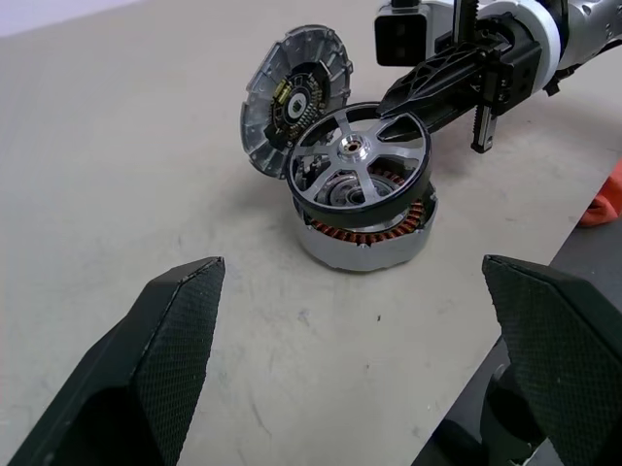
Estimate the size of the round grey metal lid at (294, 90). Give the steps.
Actual size ≈ 8.0 cm
Edges: (245, 151), (339, 38)
Size in the image = sqrt((339 - 245)^2 + (151 - 38)^2) = 147 px
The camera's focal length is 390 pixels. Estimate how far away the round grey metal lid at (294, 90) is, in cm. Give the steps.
Distance = focal length * actual size / size in the image = 390 * 8.0 / 147 = 21.2 cm
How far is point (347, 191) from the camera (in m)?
0.217
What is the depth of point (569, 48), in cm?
24.2
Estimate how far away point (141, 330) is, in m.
0.065
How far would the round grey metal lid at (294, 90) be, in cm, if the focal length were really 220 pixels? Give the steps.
Distance = focal length * actual size / size in the image = 220 * 8.0 / 147 = 12.0 cm
